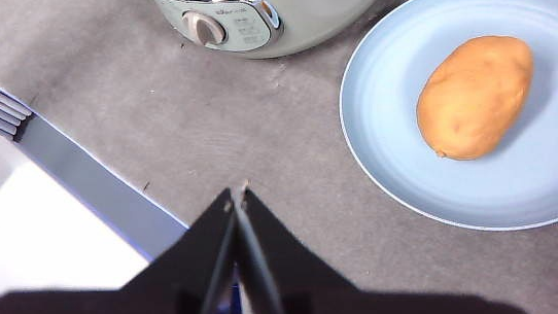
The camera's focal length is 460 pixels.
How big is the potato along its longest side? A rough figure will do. 4 inches
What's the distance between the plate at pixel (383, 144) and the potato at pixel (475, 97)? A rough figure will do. 3 inches
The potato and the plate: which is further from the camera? the plate
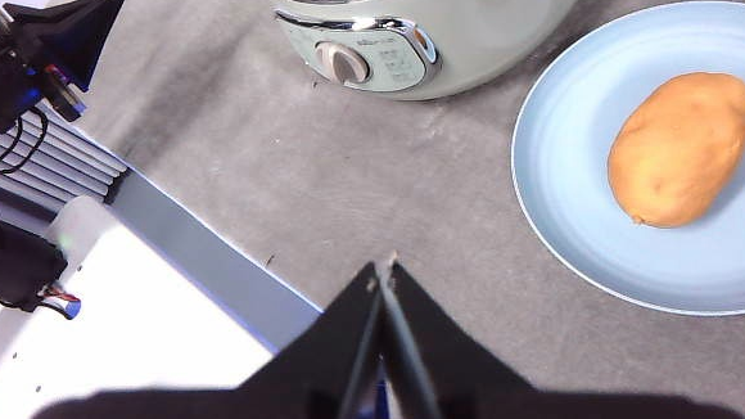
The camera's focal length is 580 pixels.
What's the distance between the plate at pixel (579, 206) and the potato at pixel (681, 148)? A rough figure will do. 3 inches
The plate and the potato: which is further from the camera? the plate
